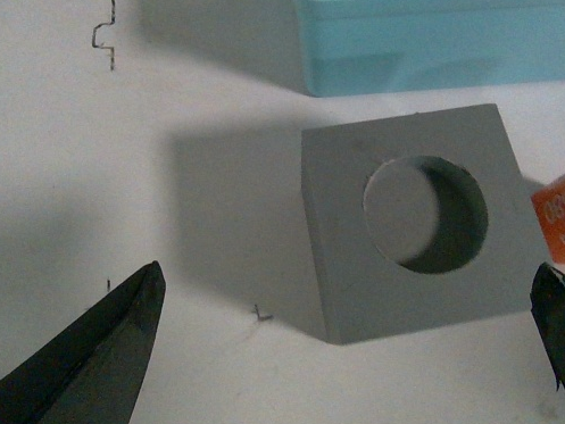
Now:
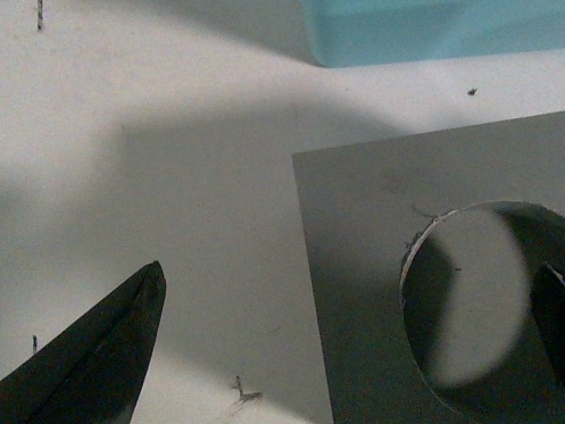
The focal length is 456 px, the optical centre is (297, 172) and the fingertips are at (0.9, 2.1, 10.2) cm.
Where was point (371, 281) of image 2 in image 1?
[346, 198]
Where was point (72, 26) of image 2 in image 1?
[135, 67]
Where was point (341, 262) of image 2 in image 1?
[329, 189]
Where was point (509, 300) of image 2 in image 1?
[428, 217]
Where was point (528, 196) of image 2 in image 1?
[433, 153]
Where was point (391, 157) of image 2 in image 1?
[357, 132]
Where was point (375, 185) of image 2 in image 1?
[349, 146]
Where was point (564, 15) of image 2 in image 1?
[466, 62]
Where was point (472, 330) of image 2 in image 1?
[406, 232]
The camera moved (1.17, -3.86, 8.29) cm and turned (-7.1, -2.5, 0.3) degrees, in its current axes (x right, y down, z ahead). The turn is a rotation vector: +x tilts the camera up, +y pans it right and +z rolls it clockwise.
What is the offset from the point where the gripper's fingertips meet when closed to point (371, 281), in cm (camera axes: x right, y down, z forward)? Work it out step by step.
Match in image 1: (346, 198)
Lens distortion: small
Corrected for the turn = (346, 198) rotated by (7.1, 2.5, -0.3) degrees = (366, 141)
Parallax in y = 141 − 281 = -140 px
Pixels from centre = 141 − 172 = -31 px
Depth = (focal length × move down − pixels from centre × move ahead) ÷ parallax = (456 × (-3.86) − (-31) × 8.29) ÷ (-140) = (-1760.16 − (-256.99)) ÷ (-140) = -1503.17 ÷ (-140) = 10.7 cm
Right of the camera = (x − centre x) × depth ÷ focal length = (371 − 297) × 10.7 ÷ 456 = 1.7 cm
Down from the camera = (y − centre y) × depth ÷ focal length = (281 − 172) × 10.7 ÷ 456 = 2.6 cm
From the fingertips = (right, down, depth) − fingertips = (1.7, 2.6, 10.7) − (0.9, 2.1, 10.2) = (0.8, 0.5, 0.5) cm
Is that point where the fingertips would close? yes
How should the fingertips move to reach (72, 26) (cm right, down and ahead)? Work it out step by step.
Match in image 1: (135, 67)
Lens distortion: small
Corrected for the turn = (135, 67) rotated by (7.1, 2.5, -0.3) degrees = (151, 8)
Parallax in x = 151 − 72 = 79 px
Pixels from centre = 151 − 297 = -146 px
Depth = (focal length × move right − pixels from centre × move ahead) ÷ parallax = (456 × 1.17 − (-146) × 8.29) ÷ 79 = (533.52 − (-1210.34)) ÷ 79 = 1743.86 ÷ 79 = 22.1 cm
Right of the camera ≈ -11.1 cm
Down from the camera ≈ -7.1 cm
From the fingertips = (right, down, depth) − fingertips = (-11.1, -7.1, 22.1) − (0.9, 2.1, 10.2) = (-12.0, -9.2, 11.9) cm
Is that point where the fingertips would close? no
